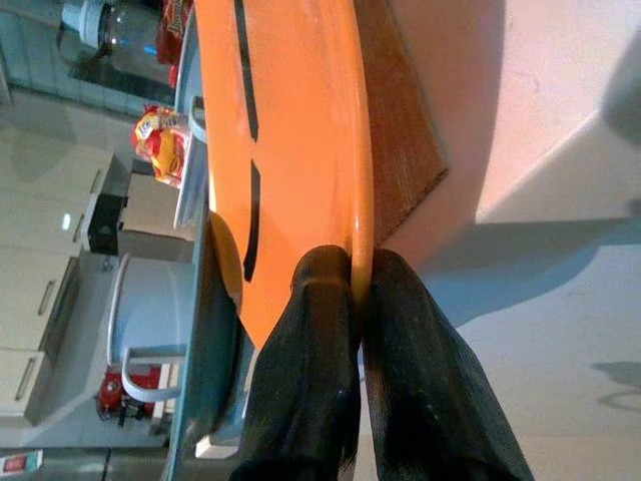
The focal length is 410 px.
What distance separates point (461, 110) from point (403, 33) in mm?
37

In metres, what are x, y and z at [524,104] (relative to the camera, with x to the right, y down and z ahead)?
(0.040, -0.025, 0.078)

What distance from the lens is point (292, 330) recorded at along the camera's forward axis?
0.223 feet

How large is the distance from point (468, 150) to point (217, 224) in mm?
228

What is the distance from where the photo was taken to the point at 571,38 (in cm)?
7.0

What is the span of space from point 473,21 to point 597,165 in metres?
0.041

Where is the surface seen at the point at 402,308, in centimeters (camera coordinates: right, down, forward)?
(1.4, 1.3, 7.1)

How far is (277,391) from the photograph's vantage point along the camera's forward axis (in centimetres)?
6.2

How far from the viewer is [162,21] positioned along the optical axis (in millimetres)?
450

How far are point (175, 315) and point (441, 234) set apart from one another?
24.2 cm

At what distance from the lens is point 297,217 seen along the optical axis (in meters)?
0.145

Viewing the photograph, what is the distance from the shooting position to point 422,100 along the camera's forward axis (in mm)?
103

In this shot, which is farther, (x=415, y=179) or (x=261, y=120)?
(x=261, y=120)

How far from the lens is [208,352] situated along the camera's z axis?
260mm

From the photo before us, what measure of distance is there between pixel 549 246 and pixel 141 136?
57.2 cm

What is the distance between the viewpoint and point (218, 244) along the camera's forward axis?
0.928 feet

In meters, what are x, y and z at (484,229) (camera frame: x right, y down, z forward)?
(0.038, -0.001, 0.093)

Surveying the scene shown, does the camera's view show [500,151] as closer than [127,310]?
Yes

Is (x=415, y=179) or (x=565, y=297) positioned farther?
(x=565, y=297)

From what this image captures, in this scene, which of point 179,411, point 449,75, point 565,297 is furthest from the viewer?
point 179,411

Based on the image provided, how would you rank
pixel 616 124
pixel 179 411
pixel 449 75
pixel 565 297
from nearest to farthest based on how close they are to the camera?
pixel 616 124, pixel 449 75, pixel 565 297, pixel 179 411

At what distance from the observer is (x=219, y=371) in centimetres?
27.3

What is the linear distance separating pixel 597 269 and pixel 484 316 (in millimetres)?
46
